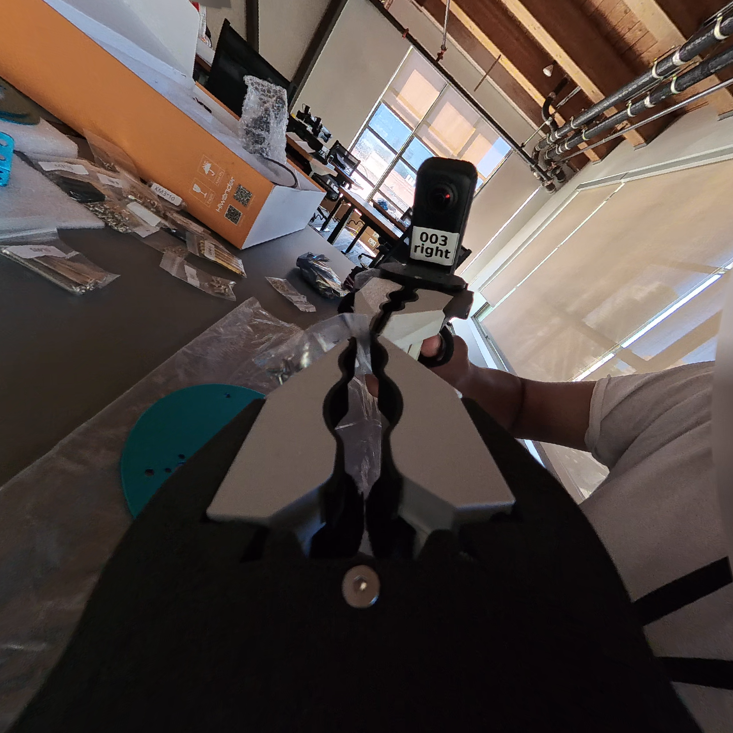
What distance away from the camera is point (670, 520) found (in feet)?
0.83

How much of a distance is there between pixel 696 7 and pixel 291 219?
4026 millimetres

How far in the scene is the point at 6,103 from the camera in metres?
0.25

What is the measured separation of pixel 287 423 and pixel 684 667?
31.7 centimetres

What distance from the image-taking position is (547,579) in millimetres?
54

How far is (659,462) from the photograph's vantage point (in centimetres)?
29.0

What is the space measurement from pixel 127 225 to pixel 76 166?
0.218 feet

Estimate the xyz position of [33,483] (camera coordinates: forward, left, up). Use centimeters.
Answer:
(12.1, 12.8, -4.5)

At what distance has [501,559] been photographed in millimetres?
57

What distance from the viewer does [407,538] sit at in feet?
0.69

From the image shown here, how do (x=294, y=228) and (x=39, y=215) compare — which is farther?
(x=294, y=228)

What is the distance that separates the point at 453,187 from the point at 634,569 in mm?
337

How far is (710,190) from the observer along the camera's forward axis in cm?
239.3

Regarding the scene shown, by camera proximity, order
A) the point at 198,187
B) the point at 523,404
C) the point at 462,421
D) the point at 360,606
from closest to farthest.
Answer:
the point at 360,606 → the point at 462,421 → the point at 198,187 → the point at 523,404

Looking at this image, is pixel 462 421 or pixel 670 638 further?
pixel 670 638

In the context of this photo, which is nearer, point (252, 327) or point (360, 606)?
point (360, 606)

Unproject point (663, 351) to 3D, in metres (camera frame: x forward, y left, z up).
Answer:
(1.956, -1.859, 0.094)

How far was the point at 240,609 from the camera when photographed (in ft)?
0.15

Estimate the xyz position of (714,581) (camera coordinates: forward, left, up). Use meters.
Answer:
(0.213, -0.239, -0.148)

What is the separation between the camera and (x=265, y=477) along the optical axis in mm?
71

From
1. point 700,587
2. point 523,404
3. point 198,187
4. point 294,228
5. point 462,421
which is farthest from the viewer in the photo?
point 294,228

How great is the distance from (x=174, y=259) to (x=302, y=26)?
6.94 m

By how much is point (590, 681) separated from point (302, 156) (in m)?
2.82
